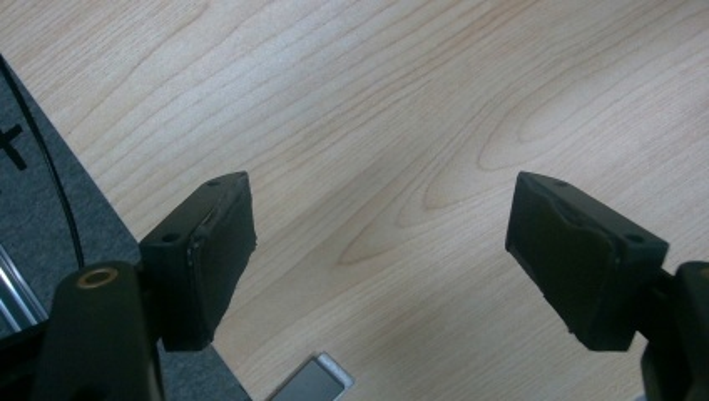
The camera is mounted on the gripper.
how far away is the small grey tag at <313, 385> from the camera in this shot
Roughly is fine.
It's 16 centimetres away.
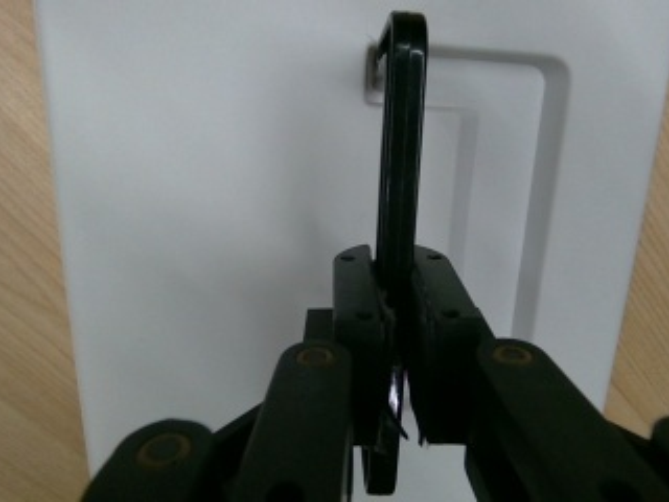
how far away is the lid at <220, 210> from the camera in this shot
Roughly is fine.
It's 14 centimetres away.
